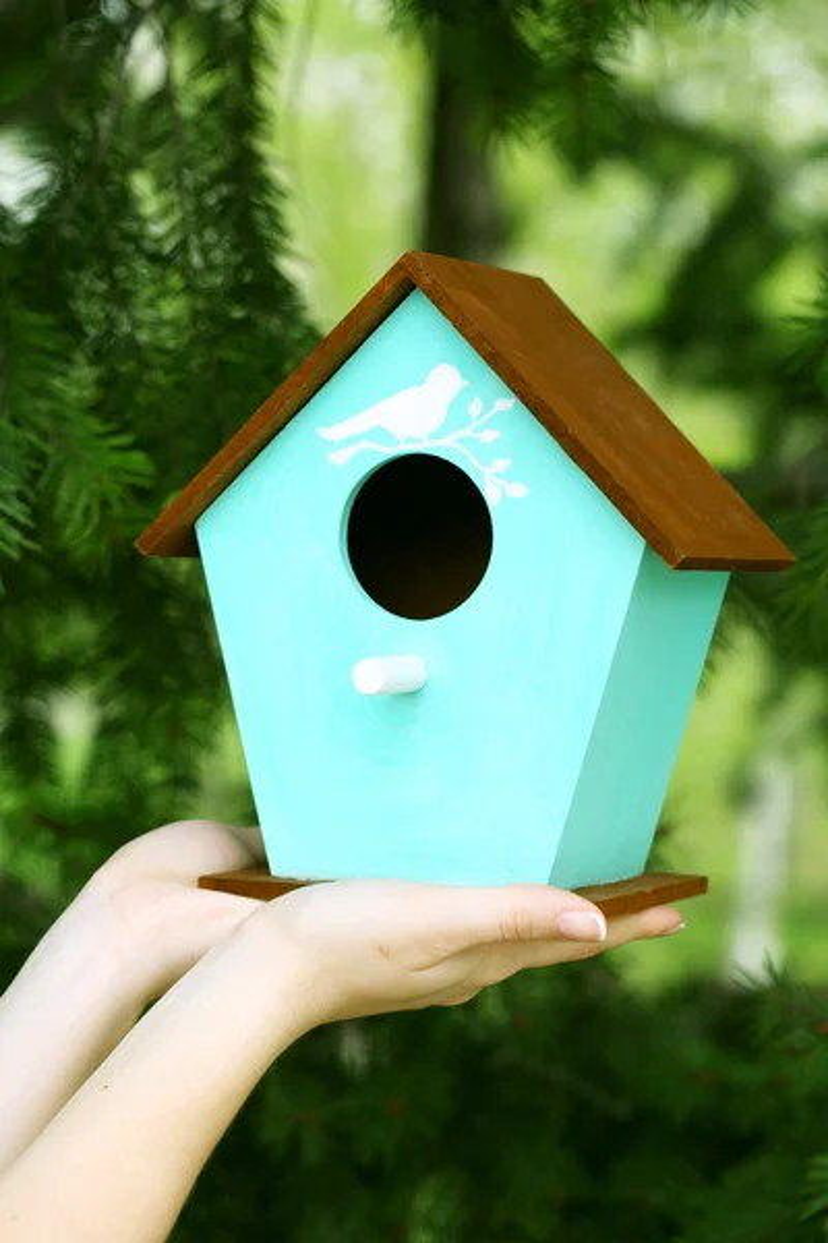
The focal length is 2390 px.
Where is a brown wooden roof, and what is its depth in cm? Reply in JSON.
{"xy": [547, 390], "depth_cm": 92.2}
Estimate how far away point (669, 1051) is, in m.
1.26
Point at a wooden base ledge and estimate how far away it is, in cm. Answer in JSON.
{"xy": [597, 893], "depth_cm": 94.1}
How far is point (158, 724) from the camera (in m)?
1.15
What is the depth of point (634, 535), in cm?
90.8
